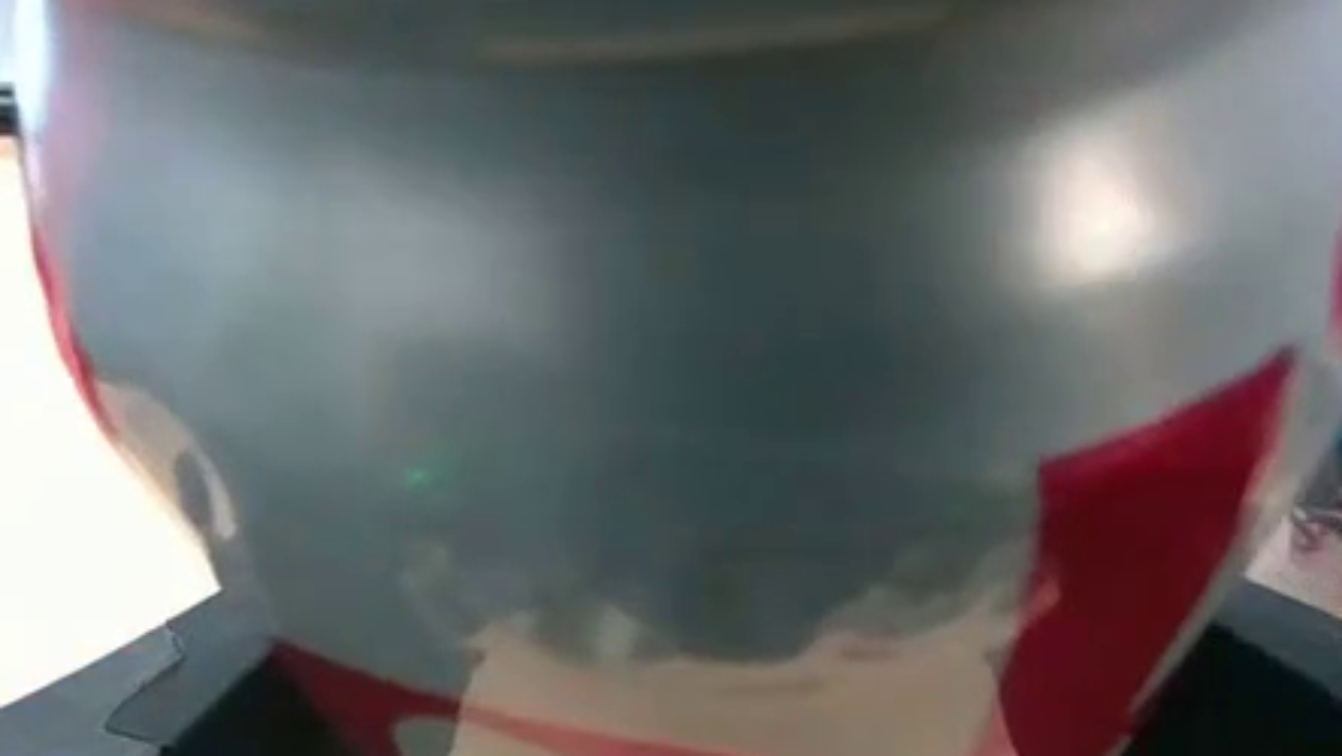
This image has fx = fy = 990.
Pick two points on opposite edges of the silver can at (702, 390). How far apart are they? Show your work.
True size ≈ 7.5 cm
Edges: (83, 390), (1334, 390)
Apparent size = 1334 − 83 = 1251 px
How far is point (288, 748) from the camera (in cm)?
7.4
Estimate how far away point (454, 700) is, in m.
0.06
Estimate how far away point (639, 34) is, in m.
0.05
